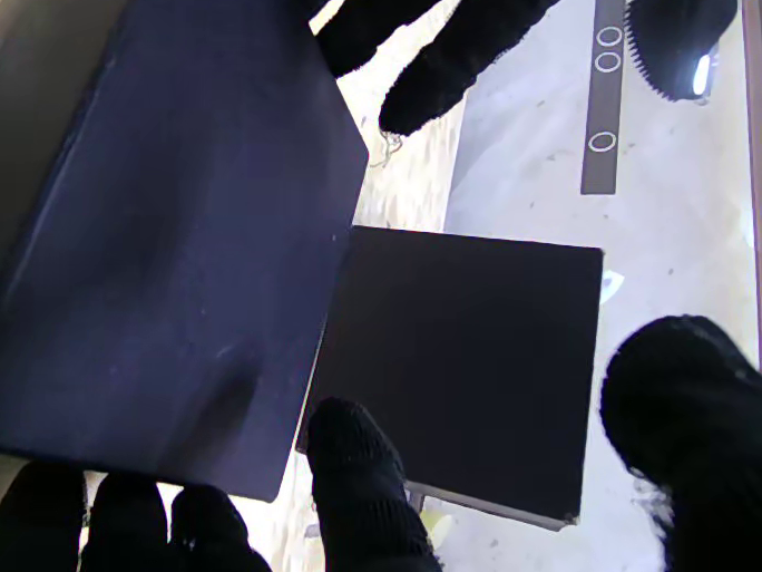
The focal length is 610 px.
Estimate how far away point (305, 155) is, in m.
0.17
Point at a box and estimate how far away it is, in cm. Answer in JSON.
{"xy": [463, 361], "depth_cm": 33.5}
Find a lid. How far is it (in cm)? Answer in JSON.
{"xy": [163, 226], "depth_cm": 11.8}
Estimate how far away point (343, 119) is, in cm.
20.0
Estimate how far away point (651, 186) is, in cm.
72.0
